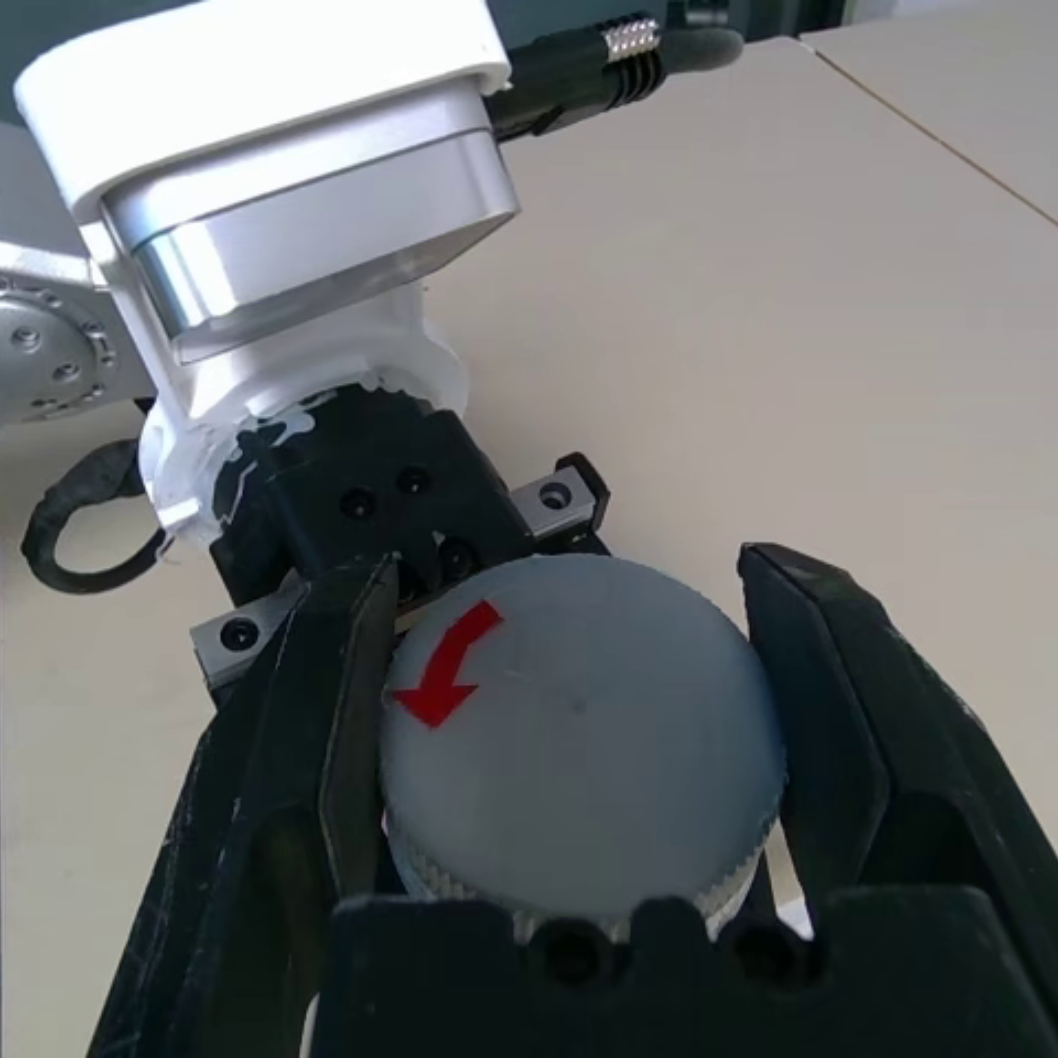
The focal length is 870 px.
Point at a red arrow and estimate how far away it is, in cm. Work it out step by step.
Location: (435, 699)
Opposite edges: (413, 715), (499, 614)
Apparent size = √((499 − 413)² + (715 − 614)²) = 133 px
Actual size ≈ 1.6 cm
Distance from the camera = focal length × actual size ÷ apparent size = 870 × 1.6 ÷ 133 = 10.5 cm
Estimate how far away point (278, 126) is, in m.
0.101
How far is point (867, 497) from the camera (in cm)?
39.7
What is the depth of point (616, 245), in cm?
54.4
